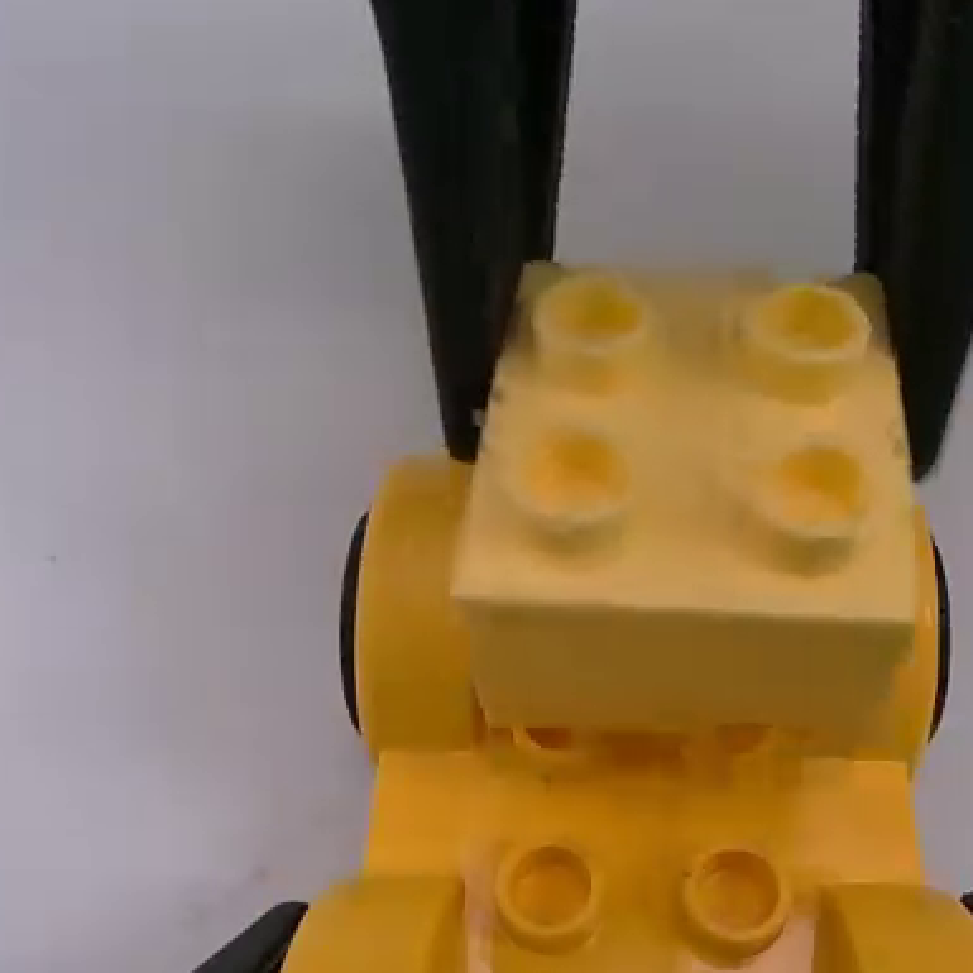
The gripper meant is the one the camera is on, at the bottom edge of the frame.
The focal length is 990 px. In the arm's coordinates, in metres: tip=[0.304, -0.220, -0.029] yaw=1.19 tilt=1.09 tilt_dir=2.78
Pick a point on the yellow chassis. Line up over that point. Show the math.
Yellow chassis: pixel (638, 822)
Spot straight below the gripper: (638, 953)
Offset right in the picture: about 0.001 m
Offset up in the picture: about 0.009 m
Picture right, in the arm's axes = (cos(yaw), sin(yaw)) = (cos(1.19), sin(1.19)) = (0.372, 0.928)
Picture up, in the arm's axes = (-sin(yaw), cos(yaw)) = (-0.928, 0.372)
Move = offset right * picture right + offset up * picture up = 0.001 * (0.372, 0.928) + 0.009 * (-0.928, 0.372) = (-0.008, 0.004) m
Goal = tip + move = (0.304, -0.220) + (-0.008, 0.004) = (0.296, -0.216) m
Length of the move = sqrt((-0.008)^2 + 0.004^2) = 0.009 m
Lined up to begin with (within 0.02 m)? 0.009 < 0.02, so yes
